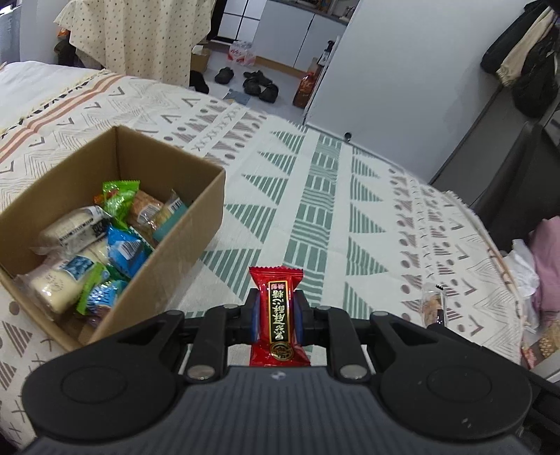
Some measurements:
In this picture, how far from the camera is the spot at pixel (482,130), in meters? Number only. 1.060
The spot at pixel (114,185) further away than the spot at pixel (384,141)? Nope.
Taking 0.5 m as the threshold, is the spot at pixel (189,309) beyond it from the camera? Nope.
